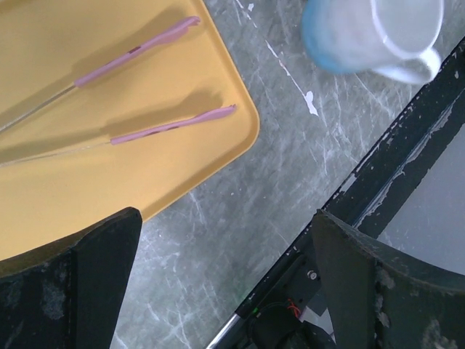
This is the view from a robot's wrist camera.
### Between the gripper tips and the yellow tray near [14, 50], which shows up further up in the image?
The yellow tray near [14, 50]

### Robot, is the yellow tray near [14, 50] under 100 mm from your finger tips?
Nope

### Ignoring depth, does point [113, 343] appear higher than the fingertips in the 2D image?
Nope

